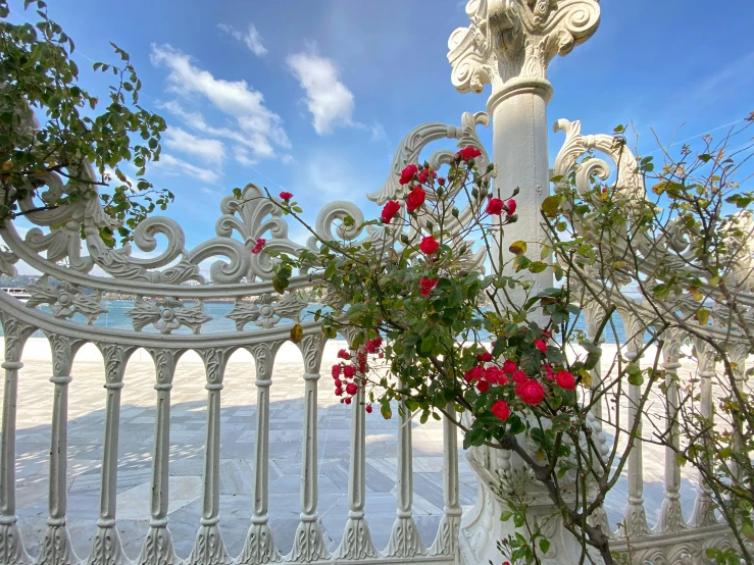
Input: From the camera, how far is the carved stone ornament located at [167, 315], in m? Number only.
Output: 1.357
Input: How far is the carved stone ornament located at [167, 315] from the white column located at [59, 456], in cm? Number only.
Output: 54.2
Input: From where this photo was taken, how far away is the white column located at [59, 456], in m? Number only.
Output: 1.359
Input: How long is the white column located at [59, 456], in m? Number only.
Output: 0.695
